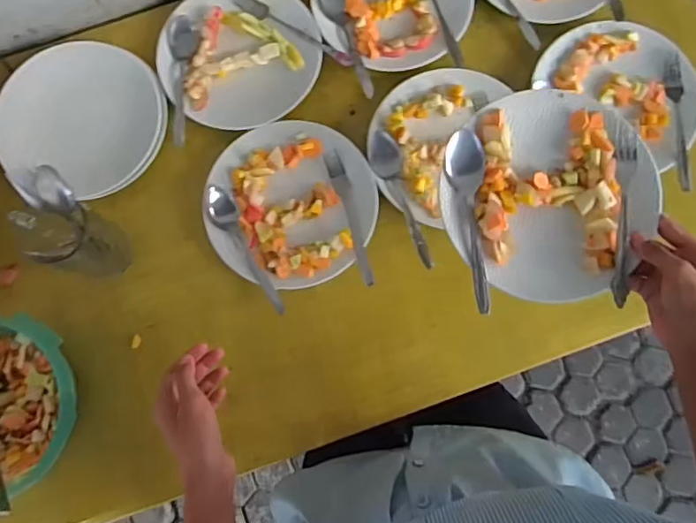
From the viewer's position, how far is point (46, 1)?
2.286 ft

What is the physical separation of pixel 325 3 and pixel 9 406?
61.5cm

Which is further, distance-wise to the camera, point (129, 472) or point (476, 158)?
point (129, 472)

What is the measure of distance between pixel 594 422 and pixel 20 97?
4.500 ft

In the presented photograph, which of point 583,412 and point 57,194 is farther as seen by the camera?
point 583,412

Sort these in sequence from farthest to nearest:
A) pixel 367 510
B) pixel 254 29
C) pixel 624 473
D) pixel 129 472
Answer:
pixel 624 473, pixel 254 29, pixel 129 472, pixel 367 510

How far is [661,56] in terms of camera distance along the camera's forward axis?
2.299ft

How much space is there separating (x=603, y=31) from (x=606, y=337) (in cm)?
37.3

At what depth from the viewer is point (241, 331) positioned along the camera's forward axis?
26.49 inches

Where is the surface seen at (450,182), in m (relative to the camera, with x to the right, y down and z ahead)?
(0.096, -0.075, 0.537)

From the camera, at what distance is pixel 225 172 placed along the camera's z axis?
27.05 inches

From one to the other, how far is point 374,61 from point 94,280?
43.4cm

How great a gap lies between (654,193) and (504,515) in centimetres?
35.0

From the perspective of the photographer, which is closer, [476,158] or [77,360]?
[476,158]

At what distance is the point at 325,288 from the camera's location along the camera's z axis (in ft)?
2.21

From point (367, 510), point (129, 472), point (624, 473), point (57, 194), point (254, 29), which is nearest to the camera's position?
point (367, 510)

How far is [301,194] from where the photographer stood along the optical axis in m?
0.69

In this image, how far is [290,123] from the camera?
2.305 feet

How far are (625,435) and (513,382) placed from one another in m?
0.30

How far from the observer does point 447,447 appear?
0.59 metres

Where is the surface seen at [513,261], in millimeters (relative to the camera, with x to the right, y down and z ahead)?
(154, 0, 527)

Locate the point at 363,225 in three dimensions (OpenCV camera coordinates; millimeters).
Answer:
(18, -42, 674)

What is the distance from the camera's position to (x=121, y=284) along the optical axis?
681 millimetres
